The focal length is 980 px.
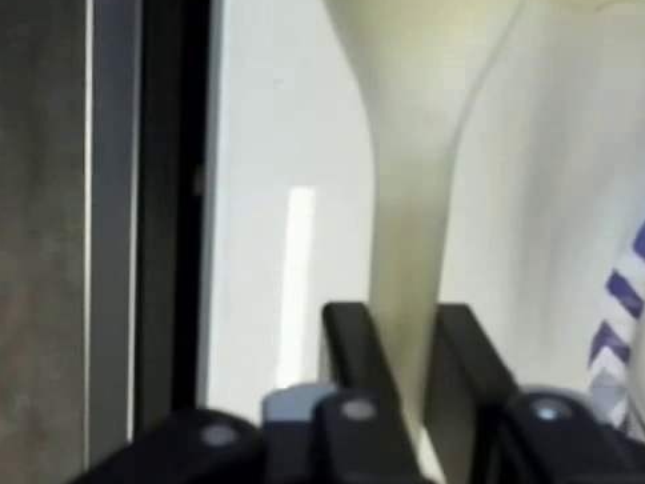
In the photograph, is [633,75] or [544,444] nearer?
[544,444]

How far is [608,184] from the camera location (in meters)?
0.32

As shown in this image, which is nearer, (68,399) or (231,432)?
(231,432)

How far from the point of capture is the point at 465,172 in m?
0.31

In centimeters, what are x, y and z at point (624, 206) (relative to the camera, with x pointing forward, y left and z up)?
(32.2, -9.4, 1.1)

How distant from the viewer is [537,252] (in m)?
0.32

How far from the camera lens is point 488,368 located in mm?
147

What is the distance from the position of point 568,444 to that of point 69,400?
3.772 ft

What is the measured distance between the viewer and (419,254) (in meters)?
0.17

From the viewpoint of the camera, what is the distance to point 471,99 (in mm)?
169

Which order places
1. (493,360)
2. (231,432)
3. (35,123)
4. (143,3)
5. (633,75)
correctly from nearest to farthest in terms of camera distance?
(231,432), (493,360), (633,75), (143,3), (35,123)

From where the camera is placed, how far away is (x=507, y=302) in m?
0.32

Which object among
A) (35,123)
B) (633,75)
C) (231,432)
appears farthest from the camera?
(35,123)

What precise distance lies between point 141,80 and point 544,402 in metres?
0.25

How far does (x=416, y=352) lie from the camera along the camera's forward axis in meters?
0.17

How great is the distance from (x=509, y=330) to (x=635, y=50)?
0.09 meters

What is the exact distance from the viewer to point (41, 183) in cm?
113.8

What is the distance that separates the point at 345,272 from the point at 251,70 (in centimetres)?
7.0

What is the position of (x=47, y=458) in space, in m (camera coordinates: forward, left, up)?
(1.219, 0.354, -0.278)

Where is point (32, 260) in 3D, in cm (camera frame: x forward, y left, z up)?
(115.7, 35.2, -2.2)

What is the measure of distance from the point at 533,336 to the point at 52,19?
0.91 m

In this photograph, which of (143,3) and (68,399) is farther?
(68,399)

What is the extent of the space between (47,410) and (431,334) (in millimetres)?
1118
